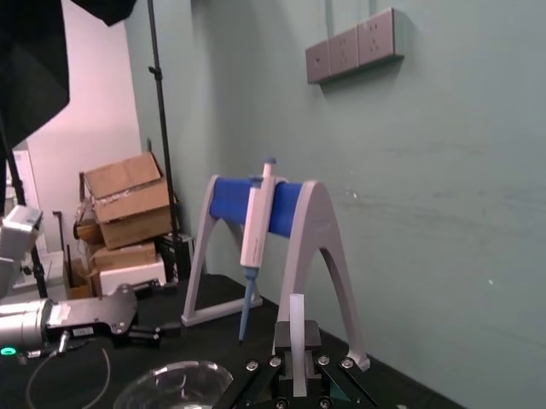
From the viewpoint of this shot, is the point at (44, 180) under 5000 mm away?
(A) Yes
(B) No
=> A
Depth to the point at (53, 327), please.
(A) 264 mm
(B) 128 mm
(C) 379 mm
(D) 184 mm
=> C
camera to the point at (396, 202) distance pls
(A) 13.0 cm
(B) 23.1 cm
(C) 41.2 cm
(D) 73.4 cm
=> D
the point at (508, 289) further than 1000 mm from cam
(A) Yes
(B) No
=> B
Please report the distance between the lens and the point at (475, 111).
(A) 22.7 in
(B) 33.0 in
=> A
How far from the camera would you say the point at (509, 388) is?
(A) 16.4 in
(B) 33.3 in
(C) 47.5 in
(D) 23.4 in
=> D
